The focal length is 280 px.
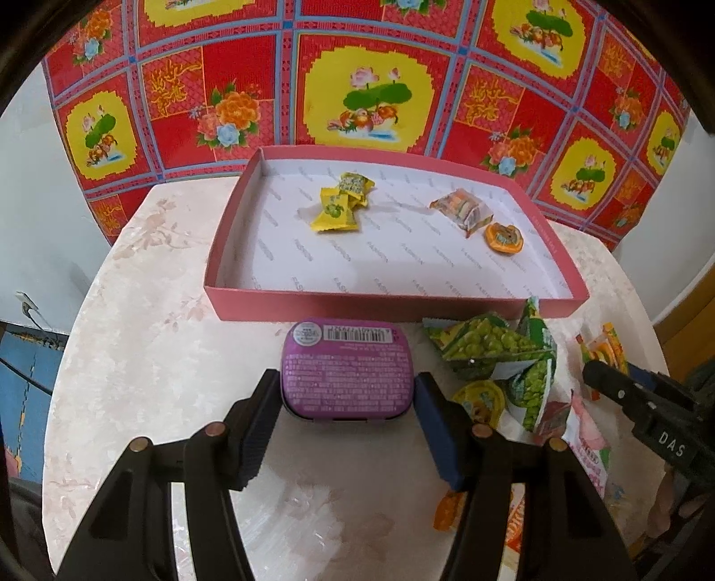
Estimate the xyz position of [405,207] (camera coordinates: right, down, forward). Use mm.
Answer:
(54, -88, 232)

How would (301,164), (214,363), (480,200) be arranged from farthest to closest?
(301,164)
(480,200)
(214,363)

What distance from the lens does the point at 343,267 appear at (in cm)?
18.3

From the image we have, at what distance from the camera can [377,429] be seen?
0.418 ft

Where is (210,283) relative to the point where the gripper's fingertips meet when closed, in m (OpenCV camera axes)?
(-0.072, -0.046, 0.003)

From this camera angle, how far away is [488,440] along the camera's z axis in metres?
0.066

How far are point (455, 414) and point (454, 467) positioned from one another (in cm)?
2.2

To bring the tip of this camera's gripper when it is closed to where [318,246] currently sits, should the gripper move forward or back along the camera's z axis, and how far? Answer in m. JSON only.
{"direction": "forward", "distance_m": 0.061}

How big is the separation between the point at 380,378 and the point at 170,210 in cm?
23.2

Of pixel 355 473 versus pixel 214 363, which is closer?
pixel 355 473

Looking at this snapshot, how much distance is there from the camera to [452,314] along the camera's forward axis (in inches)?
6.01

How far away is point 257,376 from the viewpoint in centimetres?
13.6

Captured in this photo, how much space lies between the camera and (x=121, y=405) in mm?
110

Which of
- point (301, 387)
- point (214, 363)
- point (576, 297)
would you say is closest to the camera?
point (301, 387)

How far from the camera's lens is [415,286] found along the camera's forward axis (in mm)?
181

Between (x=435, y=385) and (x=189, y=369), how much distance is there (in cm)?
12.7

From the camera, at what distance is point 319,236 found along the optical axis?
0.197 m

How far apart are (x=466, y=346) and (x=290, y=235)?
144 mm

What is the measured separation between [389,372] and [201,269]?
14.4 cm

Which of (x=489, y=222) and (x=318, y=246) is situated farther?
(x=489, y=222)

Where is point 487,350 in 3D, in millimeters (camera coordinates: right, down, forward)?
(63, 20, 109)

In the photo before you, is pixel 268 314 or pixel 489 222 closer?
pixel 268 314

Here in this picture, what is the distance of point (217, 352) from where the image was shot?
0.140 meters

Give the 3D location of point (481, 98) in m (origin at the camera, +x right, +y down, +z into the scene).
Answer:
(0.128, -0.195, 0.179)

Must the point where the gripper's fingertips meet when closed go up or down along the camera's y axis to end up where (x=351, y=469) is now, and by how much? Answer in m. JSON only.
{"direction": "down", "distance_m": 0.044}

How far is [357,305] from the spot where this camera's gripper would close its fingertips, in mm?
37

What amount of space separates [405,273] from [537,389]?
115mm
